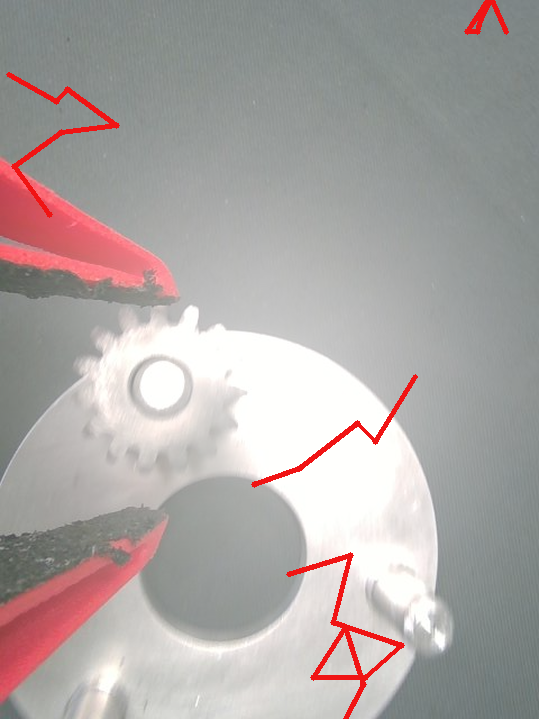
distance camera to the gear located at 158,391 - 96 millimeters
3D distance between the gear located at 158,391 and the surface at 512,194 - 144 millimeters
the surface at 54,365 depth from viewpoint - 131 millimeters
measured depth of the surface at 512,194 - 156 millimeters
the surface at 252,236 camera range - 143 millimeters
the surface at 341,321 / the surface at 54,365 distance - 91 millimeters
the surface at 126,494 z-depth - 127 millimeters
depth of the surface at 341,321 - 145 millimeters
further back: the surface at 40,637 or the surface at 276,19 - the surface at 276,19
